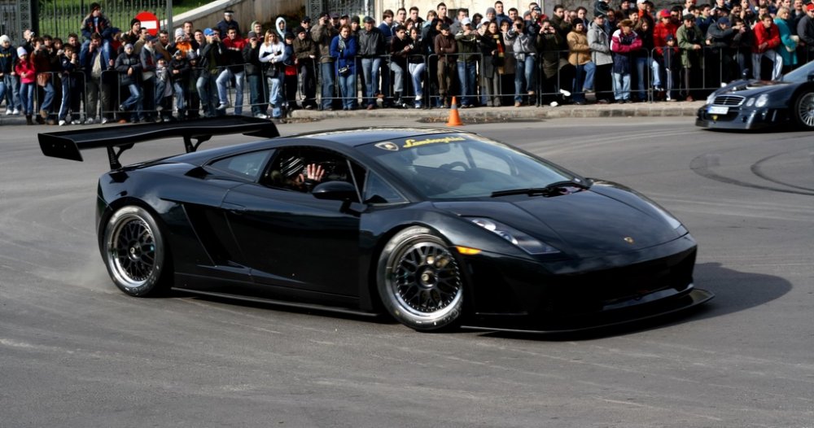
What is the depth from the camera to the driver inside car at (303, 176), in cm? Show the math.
Edges: (273, 183), (327, 172)
Real span across the view ≈ 37.1 cm
Span in the image = sqrt((327 - 273)^2 + (183 - 172)^2) = 55 px
Focal length ≈ 1240 px
Depth = focal length * real span / span in the image = 1240 * 37.1 / 55 = 836.4 cm
